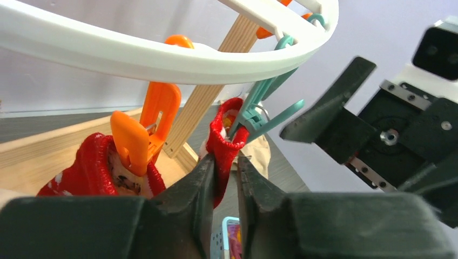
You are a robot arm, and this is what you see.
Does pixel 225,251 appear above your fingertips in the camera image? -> no
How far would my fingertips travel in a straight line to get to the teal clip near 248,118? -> ~3.5 centimetres
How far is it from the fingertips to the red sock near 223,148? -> ~2.6 centimetres
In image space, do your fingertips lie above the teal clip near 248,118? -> no
